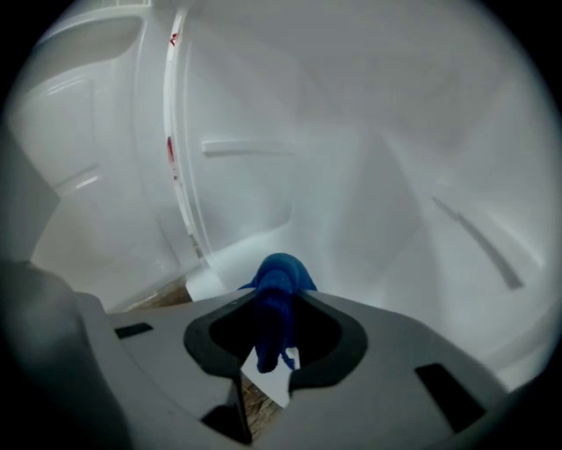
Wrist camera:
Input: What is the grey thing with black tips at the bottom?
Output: It is the gripper, seen from its own camera.
Input: At what distance from the camera does the spot located at (369, 176) appear?
Output: Approximately 13.4 cm
Input: ok so the spot at pixel (270, 240) and the spot at pixel (341, 137), which one is further away from the camera in this shot
Output: The spot at pixel (270, 240)
Input: Who's farther from the camera here, the spot at pixel (252, 134) or the spot at pixel (266, 192)?
Output: The spot at pixel (266, 192)
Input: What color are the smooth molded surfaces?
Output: White
Input: The blue cloth located at (280, 275) or the spot at pixel (205, 278): which one is nearer the camera?
Output: The blue cloth located at (280, 275)
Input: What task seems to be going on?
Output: Handling a soft item with a gripper
